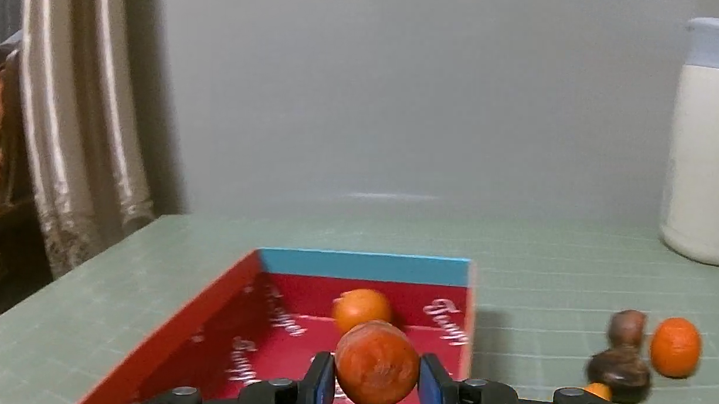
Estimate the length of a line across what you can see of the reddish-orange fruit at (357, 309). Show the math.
Physical size ≈ 4.0 cm
Endpoints: (332, 315), (389, 302)
Size in pixels = √((389 − 332)² + (315 − 302)²) = 58 px
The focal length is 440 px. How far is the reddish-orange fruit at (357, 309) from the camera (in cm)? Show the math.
Depth = focal length × physical size / size in pixels = 440 × 4.0 / 58 = 30.3 cm
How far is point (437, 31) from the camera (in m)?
0.49
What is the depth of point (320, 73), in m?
0.55
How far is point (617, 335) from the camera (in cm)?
26.5
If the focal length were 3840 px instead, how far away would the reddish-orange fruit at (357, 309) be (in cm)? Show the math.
Depth = focal length × physical size / size in pixels = 3840 × 4.0 / 58 = 264.8 cm
